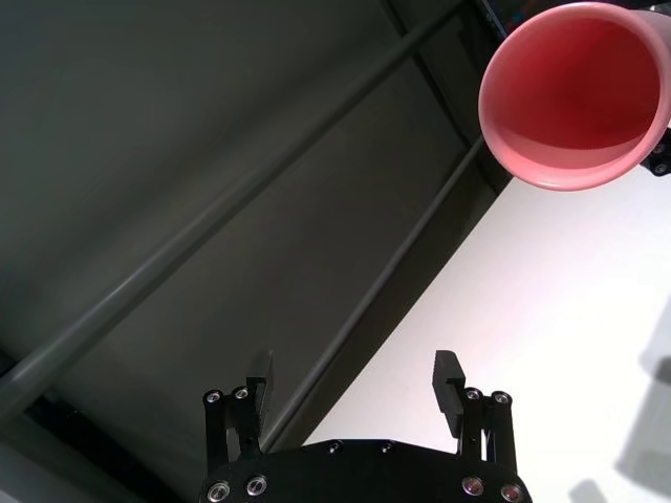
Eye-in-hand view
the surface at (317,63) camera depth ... 111.2 cm
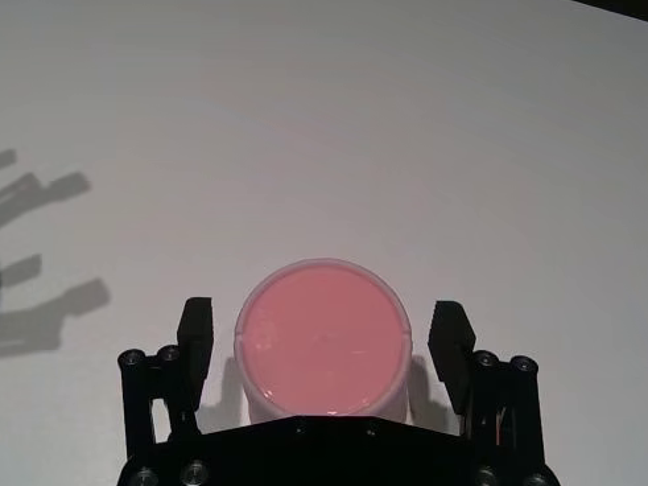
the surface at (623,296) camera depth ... 25.0 cm
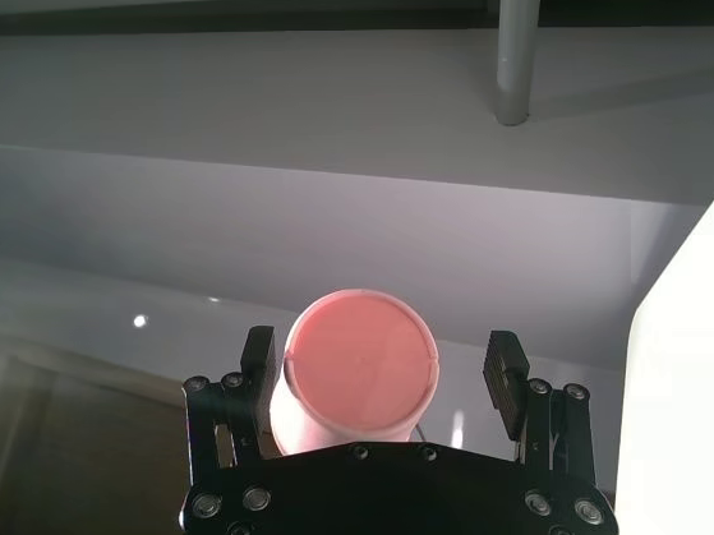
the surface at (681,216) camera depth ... 63.4 cm
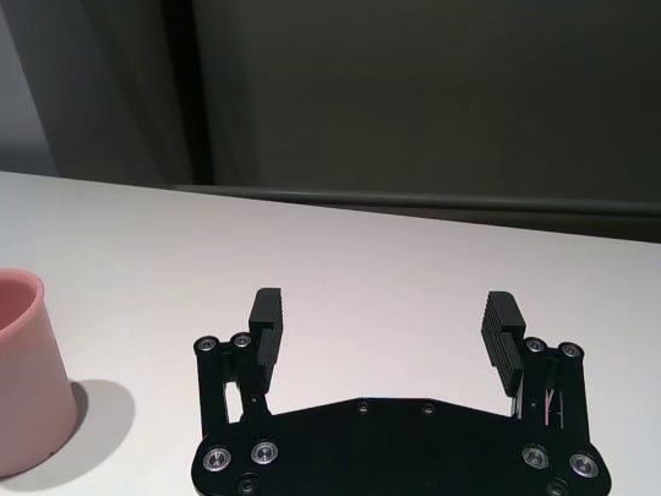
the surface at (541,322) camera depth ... 32.5 cm
